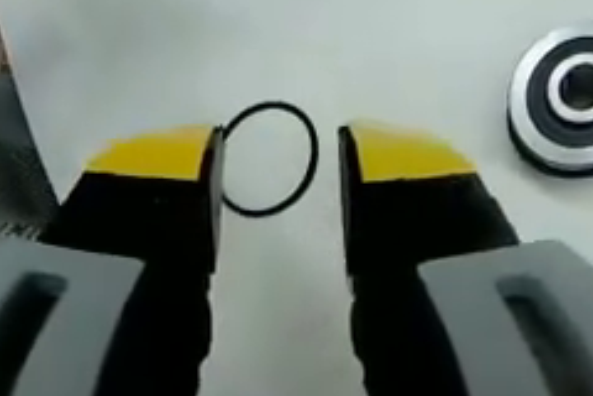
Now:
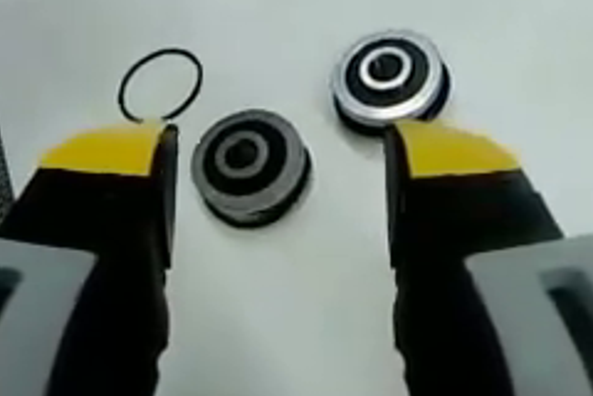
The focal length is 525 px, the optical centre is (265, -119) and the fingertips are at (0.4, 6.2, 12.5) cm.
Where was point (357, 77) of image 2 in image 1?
[541, 104]
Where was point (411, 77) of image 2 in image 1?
out of view
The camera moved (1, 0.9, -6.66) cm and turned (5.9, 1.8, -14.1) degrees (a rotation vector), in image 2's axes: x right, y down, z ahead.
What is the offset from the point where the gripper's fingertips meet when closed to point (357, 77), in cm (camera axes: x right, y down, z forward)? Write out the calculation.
Same point in image 1: (541, 104)
Lens distortion: too large to triangulate
Depth: about 18.3 cm
Right of the camera: about 3.4 cm
Down from the camera: about 7.3 cm
Offset = (right, down, depth) - fingertips = (3.4, 7.3, 18.3) - (0.4, 6.2, 12.5) = (3.0, 1.1, 5.8) cm
Between the fingers? no
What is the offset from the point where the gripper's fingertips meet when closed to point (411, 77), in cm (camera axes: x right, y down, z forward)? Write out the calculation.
Same point in image 1: out of view, so can't triangulate
Depth: about 17.5 cm
Right of the camera: about 5.3 cm
Down from the camera: about 7.1 cm
Offset = (right, down, depth) - fingertips = (5.3, 7.1, 17.5) - (0.4, 6.2, 12.5) = (4.9, 0.9, 5.0) cm
Between the fingers? no
